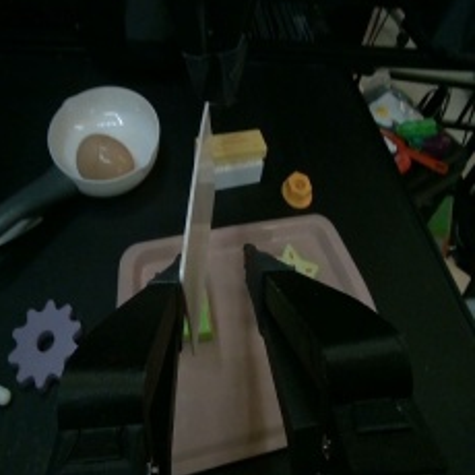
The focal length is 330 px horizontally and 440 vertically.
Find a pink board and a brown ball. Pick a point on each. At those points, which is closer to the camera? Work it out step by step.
Pink board: pixel (228, 403), depth ≈ 25.4 cm
Brown ball: pixel (106, 139), depth ≈ 33.9 cm
Comparison: 25.4 < 33.9
Closer: pink board
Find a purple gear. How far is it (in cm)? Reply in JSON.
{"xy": [44, 341], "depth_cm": 26.9}
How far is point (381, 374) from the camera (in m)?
0.071
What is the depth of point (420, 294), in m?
0.318
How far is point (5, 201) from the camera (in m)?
0.291
